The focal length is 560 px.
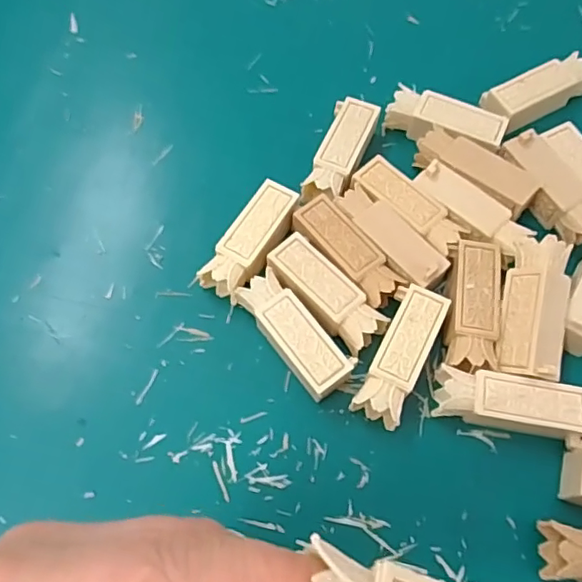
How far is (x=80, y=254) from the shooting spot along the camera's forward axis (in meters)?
0.283

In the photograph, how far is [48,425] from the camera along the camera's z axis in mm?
246

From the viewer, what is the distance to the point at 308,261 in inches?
10.25

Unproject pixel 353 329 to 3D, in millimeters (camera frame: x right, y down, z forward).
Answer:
(28, 17, 249)

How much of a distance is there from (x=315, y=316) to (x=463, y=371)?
6.7 centimetres

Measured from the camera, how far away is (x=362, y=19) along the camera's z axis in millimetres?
349

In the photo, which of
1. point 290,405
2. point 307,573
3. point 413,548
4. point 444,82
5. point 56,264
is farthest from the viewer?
point 444,82

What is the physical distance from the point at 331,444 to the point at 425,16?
270 mm

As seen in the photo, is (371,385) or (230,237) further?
(230,237)

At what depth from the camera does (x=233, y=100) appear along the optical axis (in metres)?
0.325

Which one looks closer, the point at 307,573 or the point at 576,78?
the point at 307,573

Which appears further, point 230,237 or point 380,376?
point 230,237

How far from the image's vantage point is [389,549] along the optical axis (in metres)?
0.228

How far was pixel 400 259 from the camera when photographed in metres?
0.262

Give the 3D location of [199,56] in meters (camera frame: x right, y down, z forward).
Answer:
(-0.055, -0.141, 0.336)

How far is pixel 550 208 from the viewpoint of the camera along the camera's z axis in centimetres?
27.9

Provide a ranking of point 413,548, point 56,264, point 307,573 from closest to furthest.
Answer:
point 307,573 < point 413,548 < point 56,264

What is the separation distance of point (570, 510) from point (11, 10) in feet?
1.367

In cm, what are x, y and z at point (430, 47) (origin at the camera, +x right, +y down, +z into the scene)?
(8.5, -14.8, 34.1)

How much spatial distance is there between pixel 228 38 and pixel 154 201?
12.2 centimetres

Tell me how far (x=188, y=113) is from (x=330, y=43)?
3.92 inches

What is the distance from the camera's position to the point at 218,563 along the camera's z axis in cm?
10.8

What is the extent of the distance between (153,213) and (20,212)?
2.81 inches
